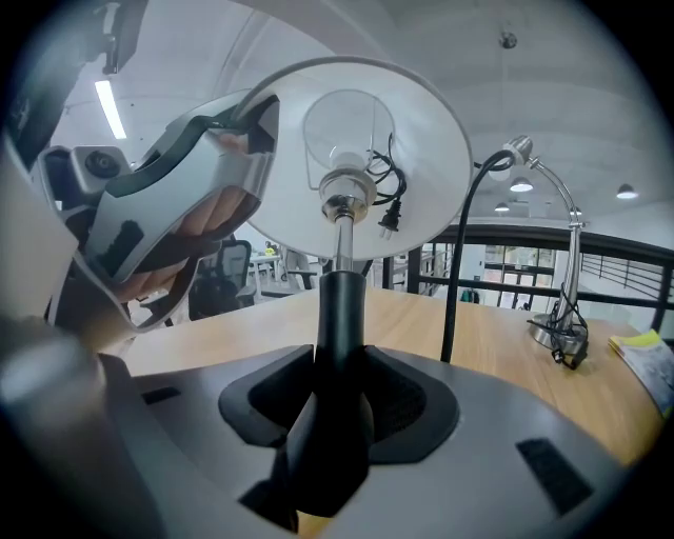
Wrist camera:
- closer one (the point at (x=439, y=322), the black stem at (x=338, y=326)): The black stem at (x=338, y=326)
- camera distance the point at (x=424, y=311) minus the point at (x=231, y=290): -59.7 centimeters
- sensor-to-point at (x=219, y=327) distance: 34.3 centimeters
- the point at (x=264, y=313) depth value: 44.2 centimeters
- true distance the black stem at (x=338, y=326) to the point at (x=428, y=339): 28.4 centimeters
